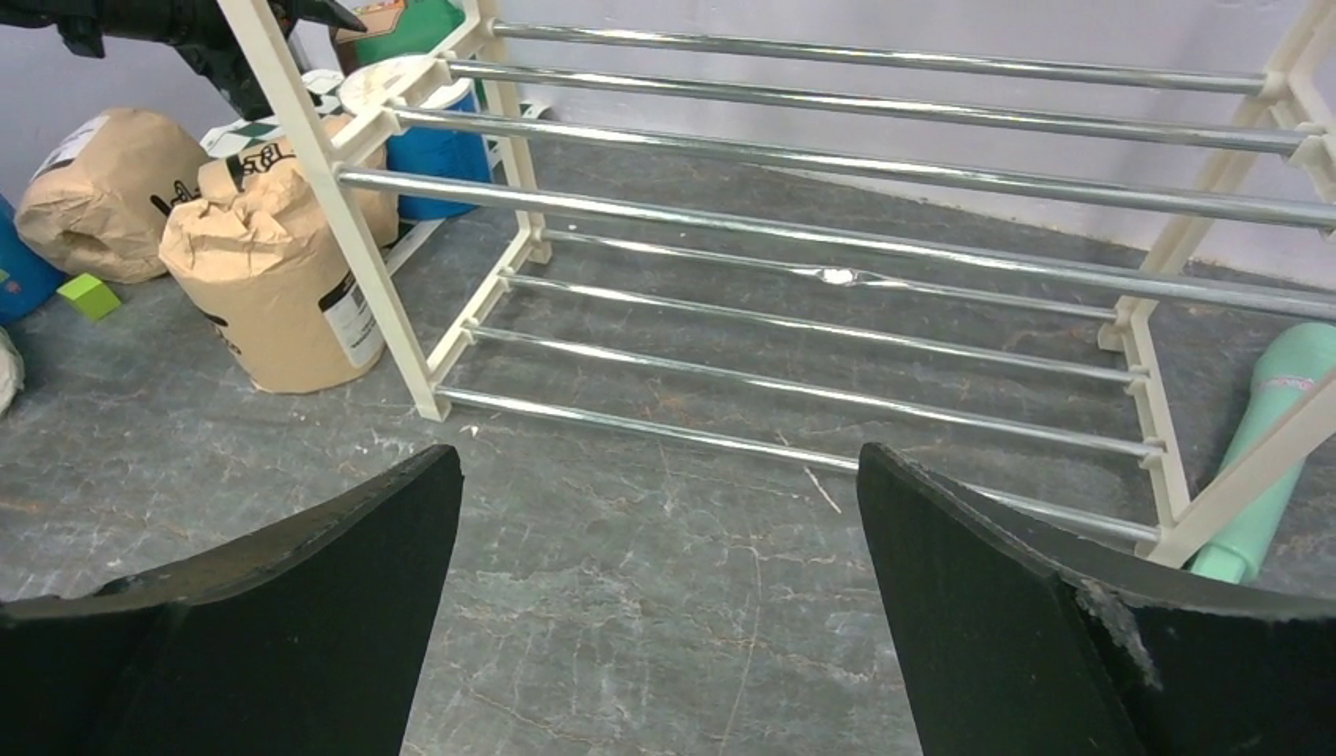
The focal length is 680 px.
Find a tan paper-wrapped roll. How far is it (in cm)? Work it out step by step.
Pixel: (114, 180)
Edge pixels: (75, 272), (148, 112)
Size in pixels = √((148 - 75)² + (272 - 112)²) = 176 px
Actual size ≈ 14.6 cm
Depth = focal length × actual size / size in pixels = 680 × 14.6 / 176 = 56.4 cm
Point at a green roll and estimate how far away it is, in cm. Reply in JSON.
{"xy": [1295, 361], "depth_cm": 41.5}
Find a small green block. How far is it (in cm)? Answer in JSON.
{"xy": [95, 300], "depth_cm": 54.1}
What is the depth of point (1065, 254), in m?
0.55
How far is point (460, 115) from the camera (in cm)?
34.7
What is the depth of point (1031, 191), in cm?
28.9
